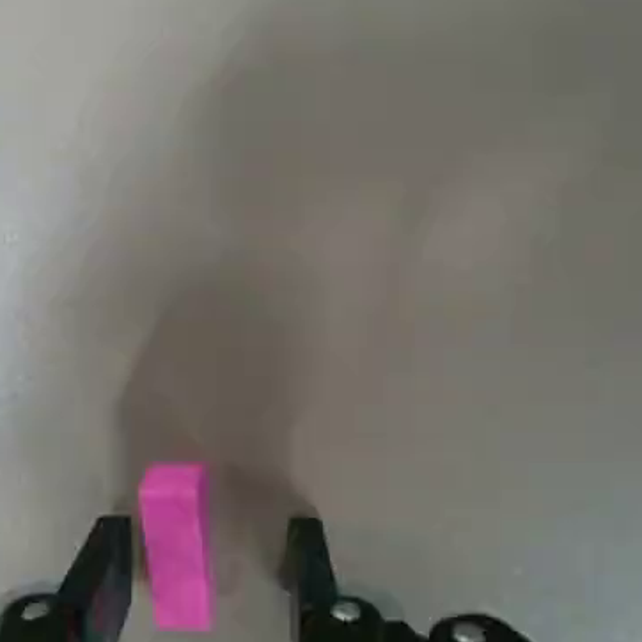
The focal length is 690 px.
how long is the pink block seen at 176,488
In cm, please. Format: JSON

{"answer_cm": 4}

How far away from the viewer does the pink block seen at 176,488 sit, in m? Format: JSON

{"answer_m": 0.14}

